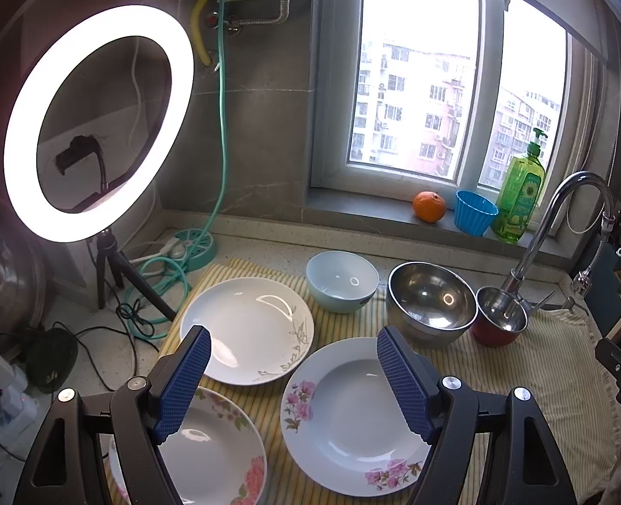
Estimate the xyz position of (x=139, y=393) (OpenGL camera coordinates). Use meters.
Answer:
(-0.052, -0.043, -0.062)

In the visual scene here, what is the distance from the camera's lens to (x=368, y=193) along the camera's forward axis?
2.071ft

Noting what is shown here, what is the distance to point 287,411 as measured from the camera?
25.2 centimetres

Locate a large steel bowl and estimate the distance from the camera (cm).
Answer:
(430, 301), 38.8 cm

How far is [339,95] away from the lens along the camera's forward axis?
51.0cm

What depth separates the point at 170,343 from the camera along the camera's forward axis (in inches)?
12.66

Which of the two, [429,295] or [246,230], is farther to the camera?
[246,230]

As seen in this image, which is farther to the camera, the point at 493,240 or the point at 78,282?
the point at 493,240

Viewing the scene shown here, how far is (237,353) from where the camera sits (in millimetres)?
326

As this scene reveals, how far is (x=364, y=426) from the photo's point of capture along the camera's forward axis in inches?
10.35

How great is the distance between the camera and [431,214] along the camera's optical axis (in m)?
0.527

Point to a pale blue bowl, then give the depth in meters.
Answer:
[342,280], 0.422 meters

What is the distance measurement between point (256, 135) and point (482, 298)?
50.5cm

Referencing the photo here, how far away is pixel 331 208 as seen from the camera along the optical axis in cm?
56.1

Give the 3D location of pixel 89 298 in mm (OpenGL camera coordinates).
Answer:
(-404, -84, -364)

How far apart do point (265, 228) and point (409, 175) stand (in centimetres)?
36.9

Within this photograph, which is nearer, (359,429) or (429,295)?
(359,429)

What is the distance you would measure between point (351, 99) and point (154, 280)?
1.813 feet

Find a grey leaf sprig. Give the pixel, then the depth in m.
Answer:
(301, 337), 0.345 m

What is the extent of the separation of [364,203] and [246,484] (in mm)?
560
